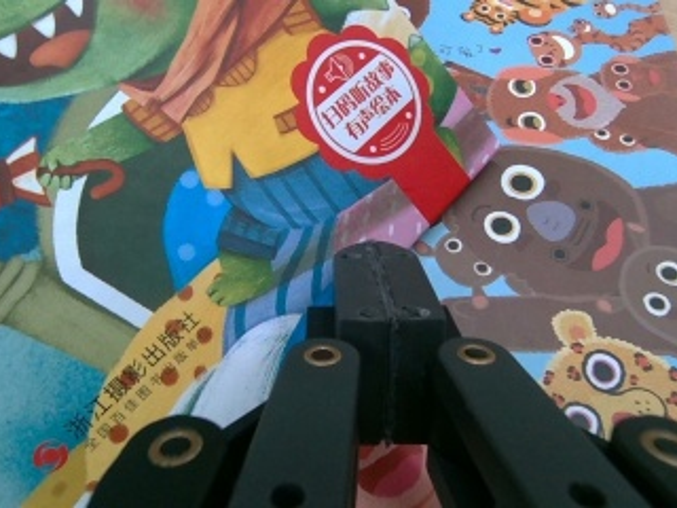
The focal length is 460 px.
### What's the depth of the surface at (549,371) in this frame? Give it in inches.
4.1

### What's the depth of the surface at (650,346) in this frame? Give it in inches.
4.1

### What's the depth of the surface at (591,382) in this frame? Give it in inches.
4.0

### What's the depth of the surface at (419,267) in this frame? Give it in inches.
3.5

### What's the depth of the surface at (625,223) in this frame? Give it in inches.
4.7

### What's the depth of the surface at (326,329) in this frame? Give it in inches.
3.2

